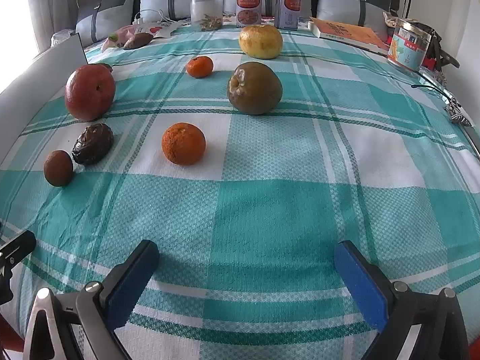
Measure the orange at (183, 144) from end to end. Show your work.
Physical size ≈ 3.0 cm
Edges: (183, 122), (183, 165)
Size in the image = 165 - 122 = 43 px
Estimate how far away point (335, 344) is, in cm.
7.5
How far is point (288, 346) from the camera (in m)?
0.077
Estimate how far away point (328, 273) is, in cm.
9.9
